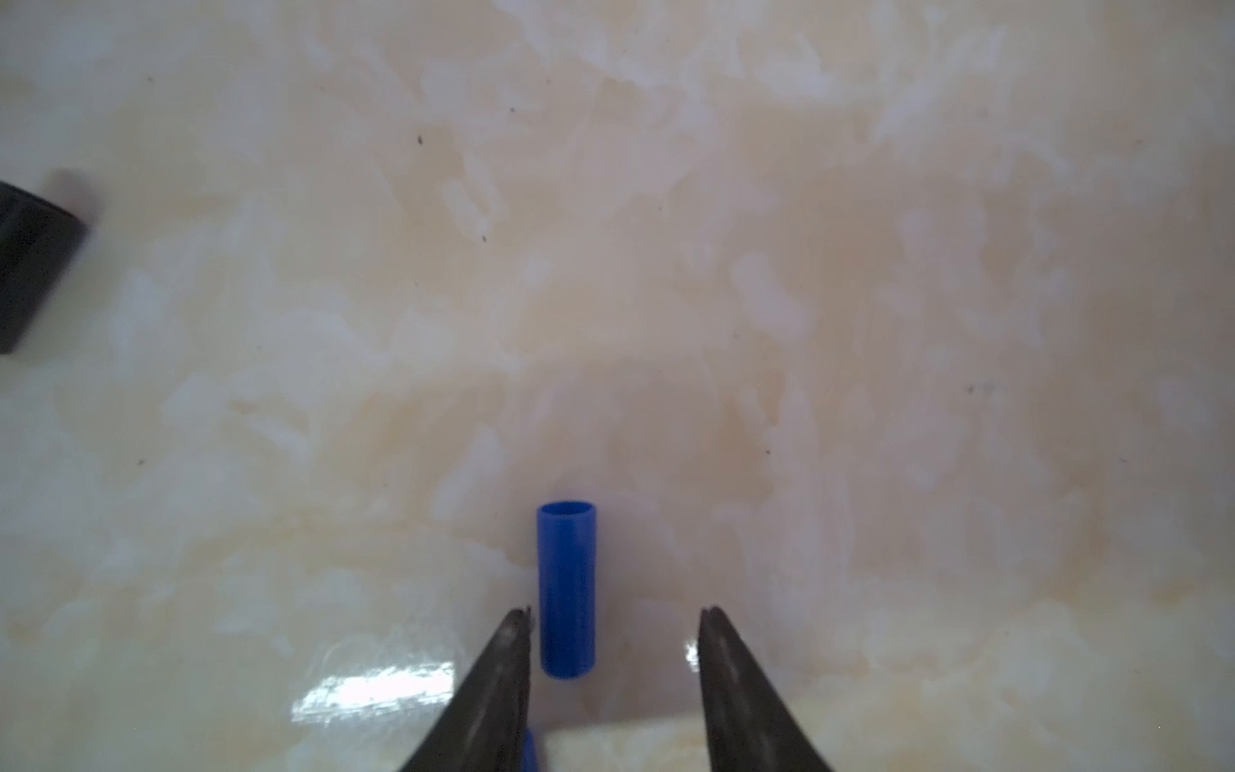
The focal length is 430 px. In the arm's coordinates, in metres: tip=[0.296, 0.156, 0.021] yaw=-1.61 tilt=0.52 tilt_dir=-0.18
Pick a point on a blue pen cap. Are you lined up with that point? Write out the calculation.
Blue pen cap: pixel (563, 518)
Where the gripper would land: (604, 606)
Gap right in the image ≈ -0.010 m
Gap up in the image ≈ 0.023 m
Image right, in the arm's axes = (cos(yaw), sin(yaw)) = (cos(-1.61), sin(-1.61)) = (-0.039, -0.999)
Image up, in the arm's axes = (-sin(yaw), cos(yaw)) = (0.999, -0.039)
Move = gap right × image right + gap up × image up = -0.010 × (-0.039, -0.999) + 0.023 × (0.999, -0.039) = (0.023, 0.009) m
New position = tip + move = (0.296, 0.156) + (0.023, 0.009) = (0.319, 0.165) m
Distance to move = √(0.023² + 0.009²) = 0.025 m
Lined up (within 0.02 m)? 0.025 ≥ 0.02, so no
